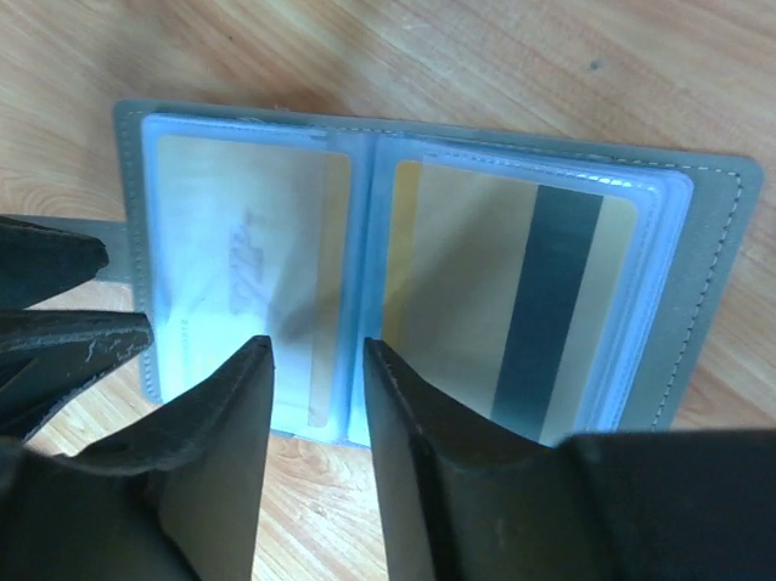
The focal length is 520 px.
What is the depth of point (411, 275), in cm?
13.4
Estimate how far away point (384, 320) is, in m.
0.143
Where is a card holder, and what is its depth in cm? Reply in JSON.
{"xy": [331, 231], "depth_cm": 13.9}
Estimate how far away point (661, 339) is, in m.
0.123
